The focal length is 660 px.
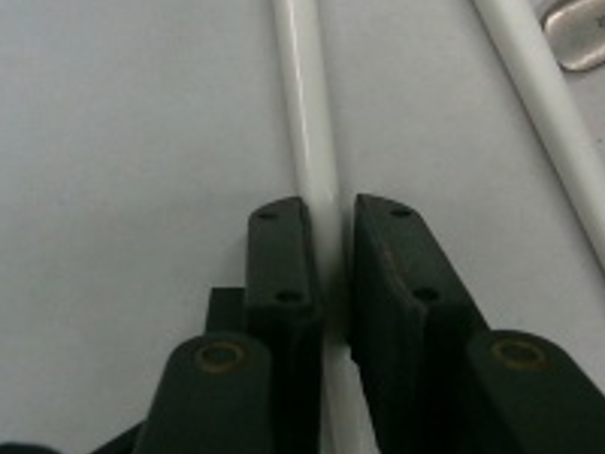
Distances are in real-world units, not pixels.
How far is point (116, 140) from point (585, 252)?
0.082 metres

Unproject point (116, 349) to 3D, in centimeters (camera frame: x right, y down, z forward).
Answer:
(-3.1, 2.0, 10.7)

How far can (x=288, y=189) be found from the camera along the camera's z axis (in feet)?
0.355

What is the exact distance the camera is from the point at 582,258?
4.58 inches

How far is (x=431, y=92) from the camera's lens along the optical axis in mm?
110

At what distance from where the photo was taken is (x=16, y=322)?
0.344ft

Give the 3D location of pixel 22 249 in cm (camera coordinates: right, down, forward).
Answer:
(-4.5, 0.4, 10.4)

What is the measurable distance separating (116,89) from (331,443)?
6.5 centimetres

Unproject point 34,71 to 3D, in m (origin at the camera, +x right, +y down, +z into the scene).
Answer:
(-0.043, -0.025, 0.102)

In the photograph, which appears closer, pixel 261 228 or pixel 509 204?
pixel 261 228

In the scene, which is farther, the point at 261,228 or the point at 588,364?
the point at 588,364

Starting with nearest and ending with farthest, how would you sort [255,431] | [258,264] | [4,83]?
[255,431] → [258,264] → [4,83]

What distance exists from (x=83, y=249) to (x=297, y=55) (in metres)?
0.047

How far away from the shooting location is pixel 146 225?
106mm

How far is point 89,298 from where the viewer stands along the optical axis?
106 mm

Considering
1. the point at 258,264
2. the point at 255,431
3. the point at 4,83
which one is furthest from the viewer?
the point at 4,83

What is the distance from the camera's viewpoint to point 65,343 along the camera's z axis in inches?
4.18

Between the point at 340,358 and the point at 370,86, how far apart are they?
44mm

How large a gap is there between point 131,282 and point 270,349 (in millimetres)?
43

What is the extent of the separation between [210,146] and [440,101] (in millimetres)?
39

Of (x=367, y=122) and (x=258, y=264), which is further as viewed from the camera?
(x=367, y=122)

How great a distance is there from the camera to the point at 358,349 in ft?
0.305

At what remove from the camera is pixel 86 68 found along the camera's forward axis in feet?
0.337
